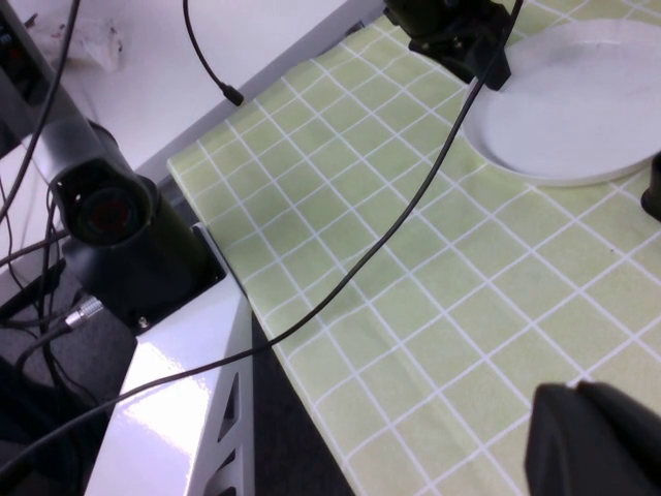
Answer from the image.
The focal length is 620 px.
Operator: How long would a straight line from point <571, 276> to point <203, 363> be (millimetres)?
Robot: Around 287 mm.
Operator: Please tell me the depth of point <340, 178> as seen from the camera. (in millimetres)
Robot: Around 569 mm.
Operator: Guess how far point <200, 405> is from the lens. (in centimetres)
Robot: Around 49.5 cm.
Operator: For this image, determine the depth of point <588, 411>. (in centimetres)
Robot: Around 10.2 cm.
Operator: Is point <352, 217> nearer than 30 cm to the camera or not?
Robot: No.
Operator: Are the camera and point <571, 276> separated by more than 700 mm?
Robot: No.
